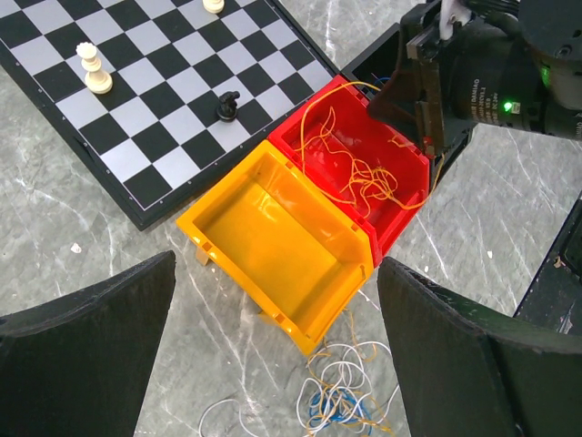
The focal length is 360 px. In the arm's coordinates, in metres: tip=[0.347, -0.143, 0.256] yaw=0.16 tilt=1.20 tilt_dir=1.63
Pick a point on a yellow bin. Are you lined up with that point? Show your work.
Yellow bin: pixel (264, 223)
Where the gripper would land if lowered vertically: (227, 303)
Error right in the picture ≈ 0.035 m
Error up in the picture ≈ 0.090 m
Picture right, in the arm's axes = (cos(yaw), sin(yaw)) = (cos(0.16), sin(0.16)) = (0.987, 0.159)
Picture up, in the arm's axes = (-sin(yaw), cos(yaw)) = (-0.159, 0.987)
Move = error right × picture right + error up × picture up = 0.035 × (0.987, 0.159) + 0.090 × (-0.159, 0.987) = (0.020, 0.094) m
New position = tip + move = (0.347, -0.143) + (0.020, 0.094) = (0.367, -0.049) m
Distance to move = √(0.020² + 0.094²) = 0.096 m
Lined up (within 0.02 m)? 0.096 ≥ 0.02, so no
